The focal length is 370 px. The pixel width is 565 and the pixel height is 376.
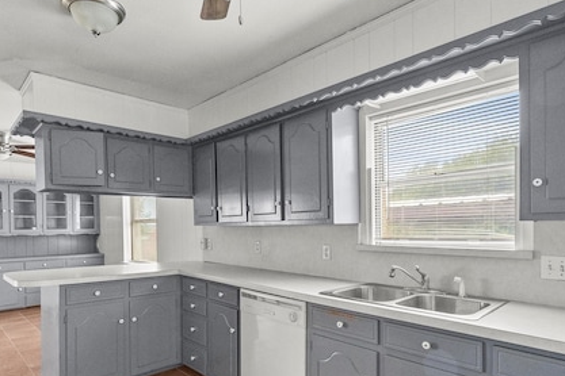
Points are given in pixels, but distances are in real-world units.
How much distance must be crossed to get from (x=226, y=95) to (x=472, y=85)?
205cm

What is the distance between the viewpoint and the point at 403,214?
2.54 meters

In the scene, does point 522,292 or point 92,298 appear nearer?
point 522,292

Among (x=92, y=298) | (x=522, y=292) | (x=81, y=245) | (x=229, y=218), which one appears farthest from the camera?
(x=81, y=245)

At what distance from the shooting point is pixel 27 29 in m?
2.39

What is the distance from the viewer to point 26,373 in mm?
3331

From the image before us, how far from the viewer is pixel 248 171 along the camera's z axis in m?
3.24

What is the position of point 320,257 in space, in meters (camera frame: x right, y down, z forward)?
(0.31, 0.58, 2.93)

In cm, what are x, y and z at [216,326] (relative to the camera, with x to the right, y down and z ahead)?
(-54, 114, 292)

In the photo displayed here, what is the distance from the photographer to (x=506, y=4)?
169cm

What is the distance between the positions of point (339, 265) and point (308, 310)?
0.67 m

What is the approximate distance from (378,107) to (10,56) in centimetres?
261

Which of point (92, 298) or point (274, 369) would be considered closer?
point (274, 369)

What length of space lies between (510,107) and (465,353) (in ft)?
4.48

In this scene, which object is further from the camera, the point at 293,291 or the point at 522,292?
the point at 293,291

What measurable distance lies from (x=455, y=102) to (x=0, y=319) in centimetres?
651

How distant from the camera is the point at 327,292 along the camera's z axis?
7.30 feet

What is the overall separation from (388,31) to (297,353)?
1.98 m

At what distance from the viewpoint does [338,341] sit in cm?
197

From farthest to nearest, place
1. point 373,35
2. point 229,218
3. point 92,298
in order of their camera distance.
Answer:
point 229,218 > point 92,298 > point 373,35

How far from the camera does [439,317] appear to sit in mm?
1553

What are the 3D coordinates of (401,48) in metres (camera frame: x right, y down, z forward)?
(0.65, -0.75, 2.09)

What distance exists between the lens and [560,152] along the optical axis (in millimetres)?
1511
